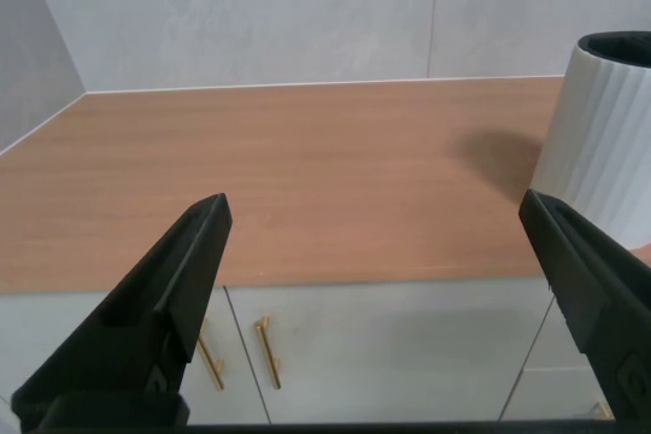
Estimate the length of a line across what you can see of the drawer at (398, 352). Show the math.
True size ≈ 36.0 cm
Endpoints: (251, 357), (528, 348)
Size in pixels = sqrt((528 - 251)^2 + (357 - 348)^2) = 277 px
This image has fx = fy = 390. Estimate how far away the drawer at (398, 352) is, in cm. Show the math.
Depth = focal length * true size / size in pixels = 390 * 36.0 / 277 = 50.7 cm
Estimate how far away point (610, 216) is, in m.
0.376
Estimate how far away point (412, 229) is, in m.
0.431
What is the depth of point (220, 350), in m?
0.498
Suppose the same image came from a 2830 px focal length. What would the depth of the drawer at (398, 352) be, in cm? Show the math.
Depth = focal length * true size / size in pixels = 2830 * 36.0 / 277 = 367.8 cm
